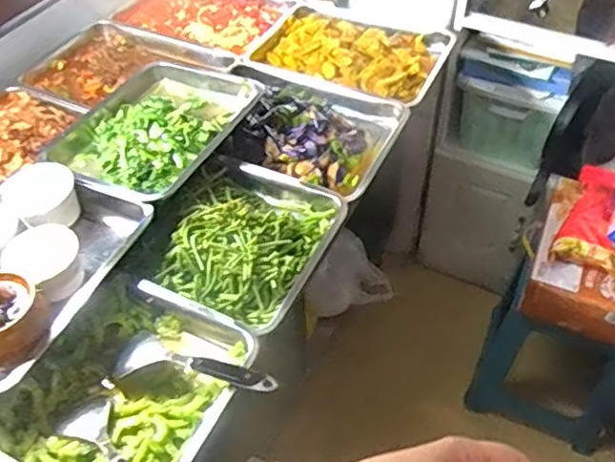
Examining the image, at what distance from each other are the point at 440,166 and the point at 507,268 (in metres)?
0.35

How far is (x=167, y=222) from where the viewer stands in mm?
922

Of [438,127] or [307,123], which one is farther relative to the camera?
[438,127]

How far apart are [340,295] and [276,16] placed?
68.4cm

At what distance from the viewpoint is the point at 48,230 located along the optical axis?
0.86m

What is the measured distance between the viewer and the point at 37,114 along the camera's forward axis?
1.14 metres

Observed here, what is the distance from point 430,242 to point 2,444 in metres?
1.29

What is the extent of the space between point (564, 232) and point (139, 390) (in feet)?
2.94

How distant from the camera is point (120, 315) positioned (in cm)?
85.9

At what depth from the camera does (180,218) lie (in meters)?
0.94

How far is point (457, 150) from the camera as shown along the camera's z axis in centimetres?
158.7

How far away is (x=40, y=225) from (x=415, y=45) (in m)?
0.84

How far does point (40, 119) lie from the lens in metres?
1.12

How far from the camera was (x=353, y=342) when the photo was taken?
1931 mm

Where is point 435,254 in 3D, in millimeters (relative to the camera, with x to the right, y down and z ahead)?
(374, 68, 1796)

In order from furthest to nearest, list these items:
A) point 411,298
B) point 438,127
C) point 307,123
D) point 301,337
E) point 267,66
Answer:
point 411,298, point 438,127, point 301,337, point 267,66, point 307,123

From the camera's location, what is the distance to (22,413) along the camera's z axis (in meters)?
0.77

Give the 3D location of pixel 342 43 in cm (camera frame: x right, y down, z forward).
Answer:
(7.3, -38.8, 127.2)

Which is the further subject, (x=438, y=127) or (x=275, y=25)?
(x=438, y=127)

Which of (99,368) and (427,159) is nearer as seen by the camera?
(99,368)

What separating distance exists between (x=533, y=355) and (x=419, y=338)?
348 mm

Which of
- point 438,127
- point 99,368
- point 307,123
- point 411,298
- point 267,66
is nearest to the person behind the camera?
point 99,368

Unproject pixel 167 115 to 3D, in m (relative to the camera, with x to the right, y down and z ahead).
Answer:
(-0.237, -0.194, 1.037)
